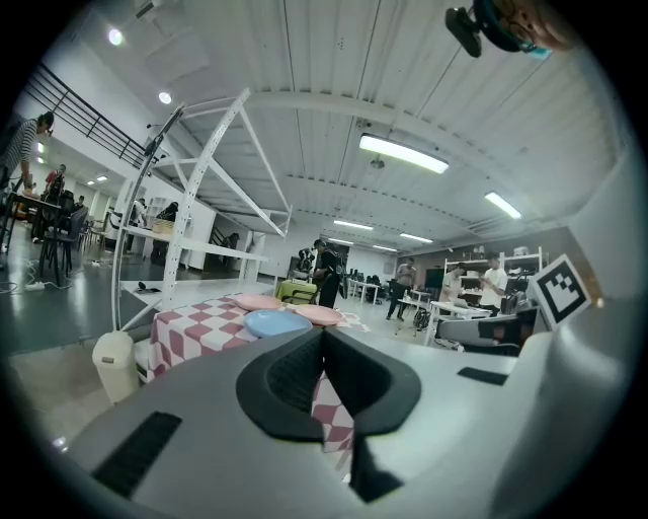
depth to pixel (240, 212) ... 1.48 m
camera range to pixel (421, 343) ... 2.19 m
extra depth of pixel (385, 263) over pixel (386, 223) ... 1.06 m
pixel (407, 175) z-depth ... 2.33 m
